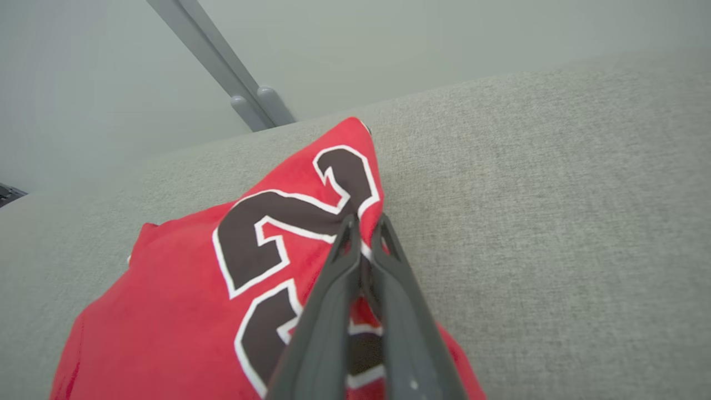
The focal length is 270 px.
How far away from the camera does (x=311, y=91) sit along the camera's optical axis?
1.828 ft

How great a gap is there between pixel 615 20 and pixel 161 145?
3.193ft

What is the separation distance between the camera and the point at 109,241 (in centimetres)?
23.9

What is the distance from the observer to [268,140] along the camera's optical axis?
0.851 ft

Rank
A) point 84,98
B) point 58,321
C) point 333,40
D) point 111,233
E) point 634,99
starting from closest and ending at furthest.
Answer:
point 634,99
point 58,321
point 111,233
point 333,40
point 84,98

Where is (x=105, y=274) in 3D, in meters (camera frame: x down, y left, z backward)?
(0.061, 0.202, -0.216)

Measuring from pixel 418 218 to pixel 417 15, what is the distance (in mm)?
408

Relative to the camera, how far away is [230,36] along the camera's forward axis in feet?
1.531

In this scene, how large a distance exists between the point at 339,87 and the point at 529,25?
0.338 metres

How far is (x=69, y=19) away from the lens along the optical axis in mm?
436

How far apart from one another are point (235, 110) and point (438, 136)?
0.547m

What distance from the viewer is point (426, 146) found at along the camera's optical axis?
0.626ft

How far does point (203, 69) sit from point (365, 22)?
32.1 cm

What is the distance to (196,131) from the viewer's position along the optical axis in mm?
663

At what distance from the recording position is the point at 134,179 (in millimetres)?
295

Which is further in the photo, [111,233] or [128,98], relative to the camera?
[128,98]

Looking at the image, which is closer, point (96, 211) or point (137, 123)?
point (96, 211)

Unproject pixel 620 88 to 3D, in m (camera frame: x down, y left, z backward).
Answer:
(-0.071, -0.171, -0.169)

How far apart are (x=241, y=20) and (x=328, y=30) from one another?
0.469ft

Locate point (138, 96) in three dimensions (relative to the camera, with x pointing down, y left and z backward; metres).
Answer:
(-0.220, 0.464, -0.573)

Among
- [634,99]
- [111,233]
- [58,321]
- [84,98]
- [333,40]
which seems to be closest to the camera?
[634,99]

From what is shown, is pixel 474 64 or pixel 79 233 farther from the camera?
pixel 474 64

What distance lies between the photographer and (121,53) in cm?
49.1
